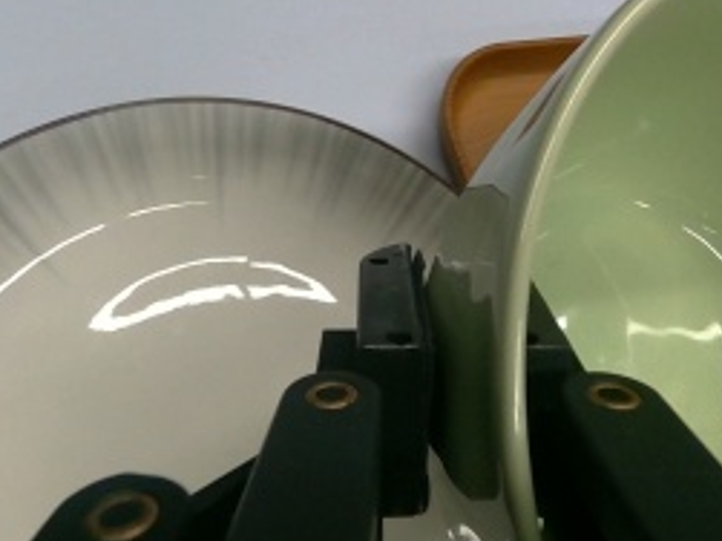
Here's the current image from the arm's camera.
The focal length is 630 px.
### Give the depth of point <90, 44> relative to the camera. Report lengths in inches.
Roughly 7.7 in from the viewpoint.

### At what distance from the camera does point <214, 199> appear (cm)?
17.8 cm or so.

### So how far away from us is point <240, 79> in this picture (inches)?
Around 8.0 in.

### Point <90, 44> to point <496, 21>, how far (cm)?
~14.6 cm

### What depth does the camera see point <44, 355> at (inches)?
Approximately 6.2 in.

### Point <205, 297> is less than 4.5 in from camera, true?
no

